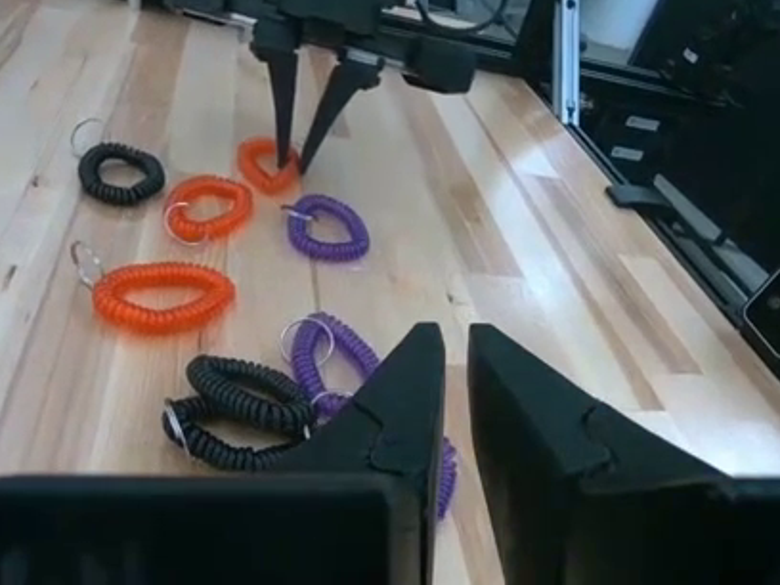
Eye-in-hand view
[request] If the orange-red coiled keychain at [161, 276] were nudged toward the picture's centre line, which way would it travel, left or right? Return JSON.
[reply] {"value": "right"}
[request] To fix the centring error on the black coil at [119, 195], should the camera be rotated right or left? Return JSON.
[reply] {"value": "left"}
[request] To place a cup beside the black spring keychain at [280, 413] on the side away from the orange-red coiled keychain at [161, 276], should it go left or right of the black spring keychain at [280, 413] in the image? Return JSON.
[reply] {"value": "right"}
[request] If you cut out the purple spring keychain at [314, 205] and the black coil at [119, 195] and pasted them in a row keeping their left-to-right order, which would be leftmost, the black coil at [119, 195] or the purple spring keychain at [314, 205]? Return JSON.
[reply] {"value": "the black coil"}
